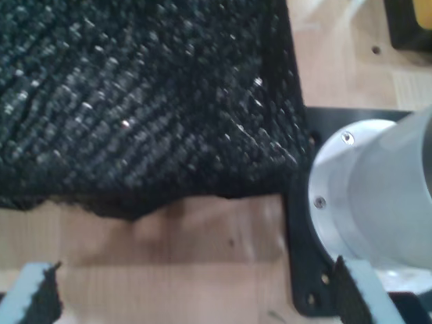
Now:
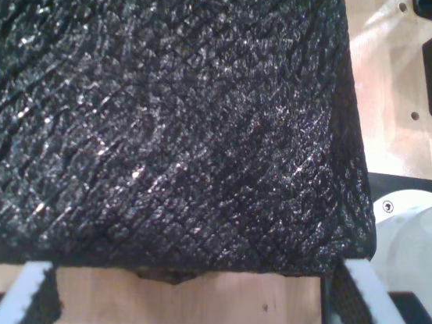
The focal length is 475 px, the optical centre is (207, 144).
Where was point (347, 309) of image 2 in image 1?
on the gripper
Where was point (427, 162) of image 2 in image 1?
[391, 93]
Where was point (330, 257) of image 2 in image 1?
[262, 174]
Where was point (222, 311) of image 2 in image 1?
[188, 248]
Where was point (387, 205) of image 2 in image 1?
[347, 136]
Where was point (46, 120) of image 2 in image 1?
out of view
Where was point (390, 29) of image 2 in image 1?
out of view
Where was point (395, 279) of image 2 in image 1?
[350, 201]
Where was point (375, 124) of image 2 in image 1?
[334, 61]
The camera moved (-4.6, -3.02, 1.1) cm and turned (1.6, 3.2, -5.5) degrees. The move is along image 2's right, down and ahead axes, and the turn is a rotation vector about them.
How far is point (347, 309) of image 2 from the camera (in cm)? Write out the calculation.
Match in image 1: it moves with the camera, so can't triangulate
Depth ≈ 11.5 cm
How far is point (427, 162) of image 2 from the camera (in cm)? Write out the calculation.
Match in image 1: (391, 93)
Lens distortion: small
With the camera's turn undone = (391, 93) rotated by (-1.6, -3.2, 5.5) degrees = (364, 123)
Parallax in x = 364 − 427 = -63 px
Pixels from centre = 364 − 207 = 157 px
Depth = (focal length × move right − pixels from centre × move ahead) ÷ parallax = (475 × (-4.6) − 157 × 1.1) ÷ (-63) = (-2185 − 172.7) ÷ (-63) = -2357.7 ÷ (-63) = 37.4 cm
